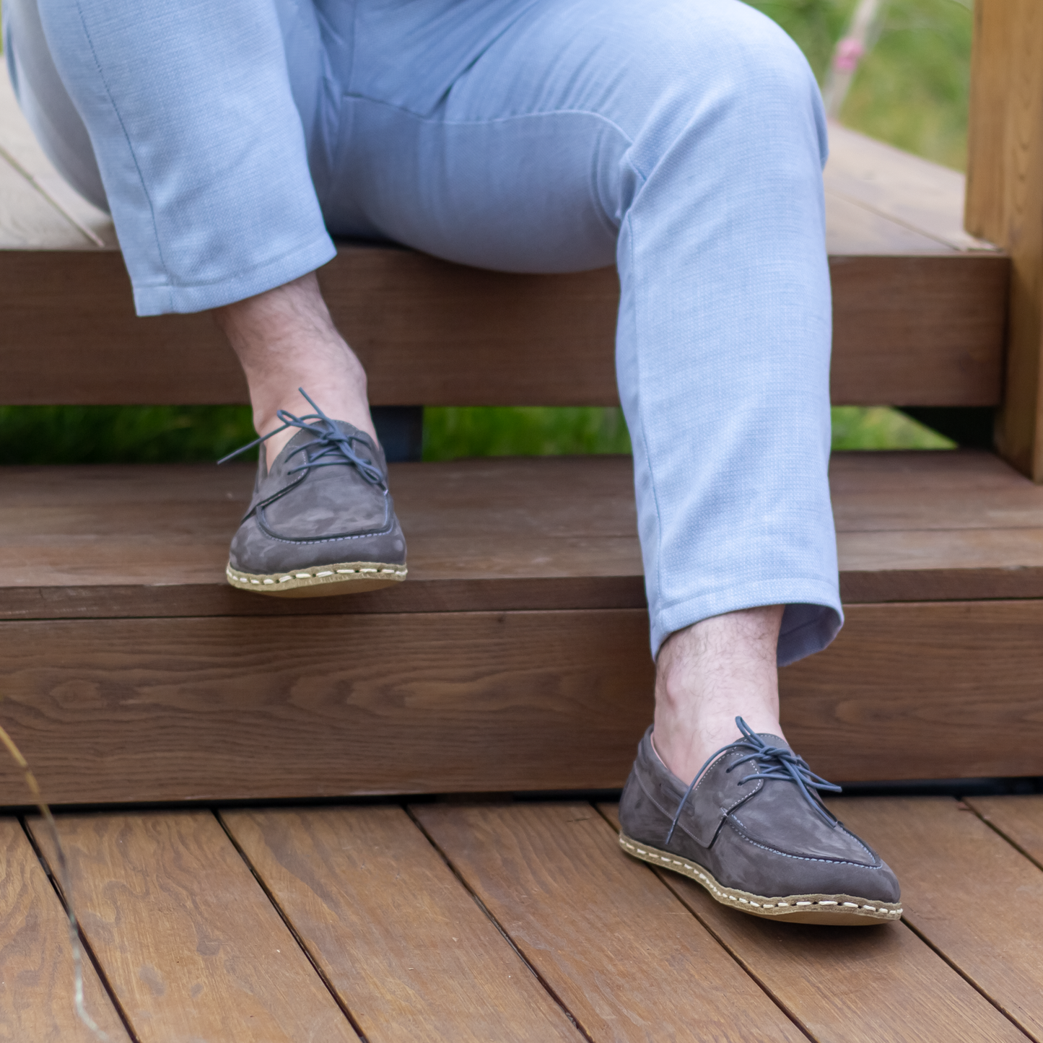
how wide the gray nubuck shoe @ (x=755, y=834) is? Report lengths in feet. Answer: Roughly 0.3 ft
How far away does the gray nubuck shoe @ (x=755, y=834) sit from the point where this was shot? Report lengths in feet. Answer: Roughly 4.1 ft
In this picture, how far from the camera is the tan rubber sole @ (x=772, y=906)? Report lengths in feet. Answer: Roughly 4.1 ft
